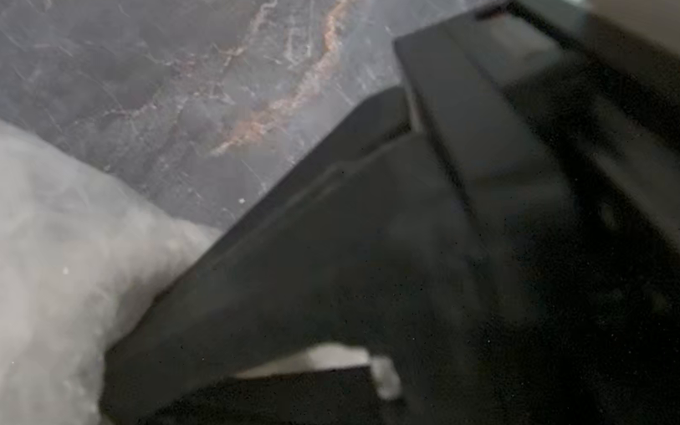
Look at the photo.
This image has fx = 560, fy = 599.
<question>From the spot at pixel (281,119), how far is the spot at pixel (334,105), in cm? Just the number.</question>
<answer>3.7</answer>
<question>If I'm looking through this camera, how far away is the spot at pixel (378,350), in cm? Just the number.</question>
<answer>7.5</answer>
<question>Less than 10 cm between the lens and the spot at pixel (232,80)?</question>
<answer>No.</answer>
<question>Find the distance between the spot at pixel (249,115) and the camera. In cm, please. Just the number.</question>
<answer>24.1</answer>
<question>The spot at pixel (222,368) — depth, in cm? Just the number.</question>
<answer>8.5</answer>
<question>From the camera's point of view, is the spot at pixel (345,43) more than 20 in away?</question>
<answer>No.</answer>
